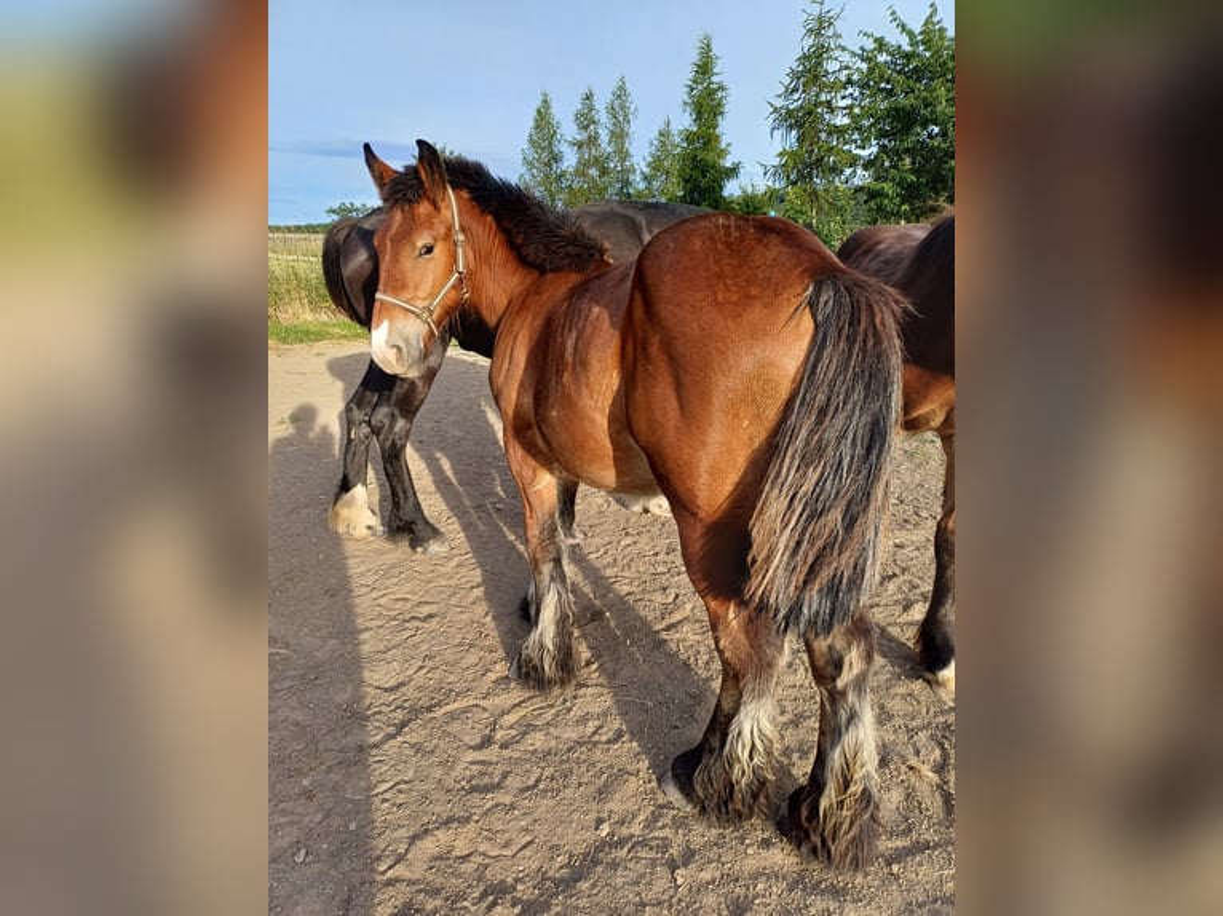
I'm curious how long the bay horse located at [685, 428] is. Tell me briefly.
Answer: The length of the bay horse located at [685, 428] is about 195 cm.
